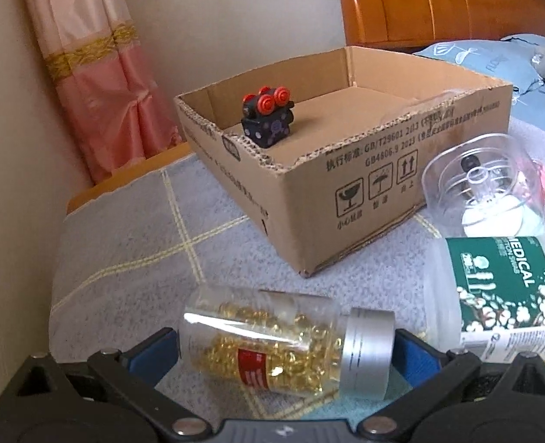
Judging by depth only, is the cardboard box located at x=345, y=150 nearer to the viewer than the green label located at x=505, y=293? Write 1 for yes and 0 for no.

0

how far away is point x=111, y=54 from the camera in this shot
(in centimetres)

55.6 centimetres

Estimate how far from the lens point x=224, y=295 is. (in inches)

5.4 inches

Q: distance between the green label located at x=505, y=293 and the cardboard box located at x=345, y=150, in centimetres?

10.0 centimetres

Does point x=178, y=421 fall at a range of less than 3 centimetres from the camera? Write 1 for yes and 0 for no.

0

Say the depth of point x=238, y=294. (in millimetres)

137 millimetres

